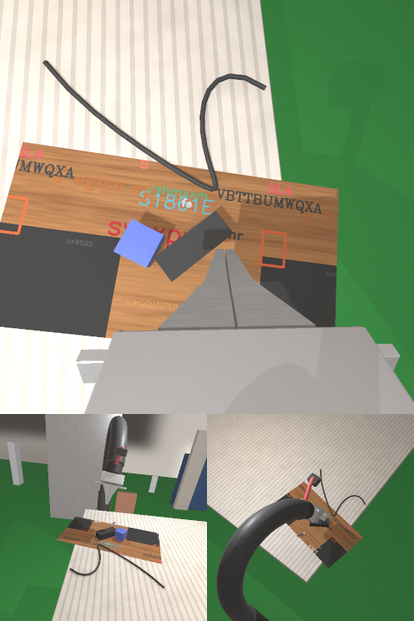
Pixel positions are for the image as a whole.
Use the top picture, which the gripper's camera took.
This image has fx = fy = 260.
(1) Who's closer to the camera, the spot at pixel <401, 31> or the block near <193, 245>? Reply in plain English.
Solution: Out of the spot at pixel <401, 31> and the block near <193, 245>, closest to the camera is the block near <193, 245>.
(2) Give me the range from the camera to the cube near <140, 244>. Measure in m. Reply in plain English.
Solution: The range from the camera to the cube near <140, 244> is 0.277 m.
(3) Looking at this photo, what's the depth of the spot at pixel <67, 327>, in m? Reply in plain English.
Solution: The camera is separated from the spot at pixel <67, 327> by 0.290 m.
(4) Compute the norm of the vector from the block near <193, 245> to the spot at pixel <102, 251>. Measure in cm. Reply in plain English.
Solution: The Euclidean distance from the block near <193, 245> to the spot at pixel <102, 251> measures 10.8 cm.
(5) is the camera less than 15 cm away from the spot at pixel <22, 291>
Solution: no
